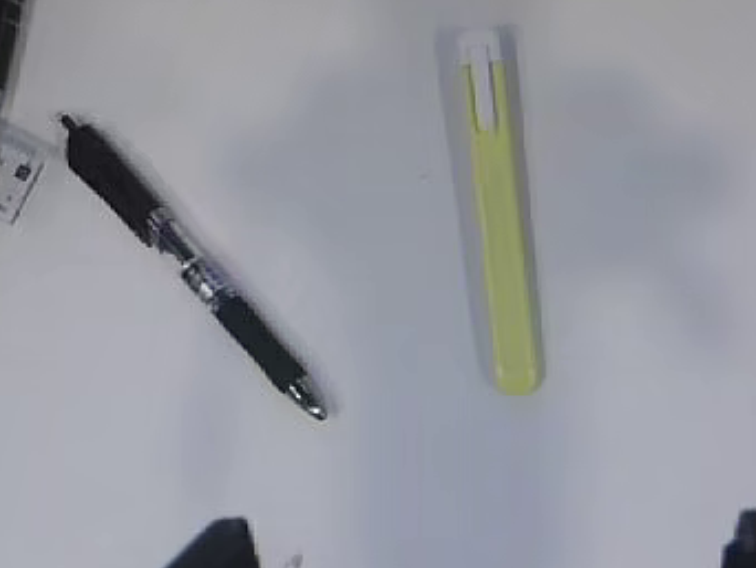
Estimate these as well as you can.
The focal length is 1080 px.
Question: Placing cropped thumbnails of the black pen at (93,160) and the yellow-green pen at (480,49) side by side in their original left-to-right order, which would be at the right end, the black pen at (93,160) or the yellow-green pen at (480,49)?
Answer: the yellow-green pen

Question: From the camera's view, the space between the yellow-green pen at (480,49) and the black pen at (93,160) lies on which side of the black pen at (93,160), left or right?
Answer: right

Question: Working up from the photo's lower edge, would the black pen at (93,160) be met sooner than the yellow-green pen at (480,49)?
Answer: yes

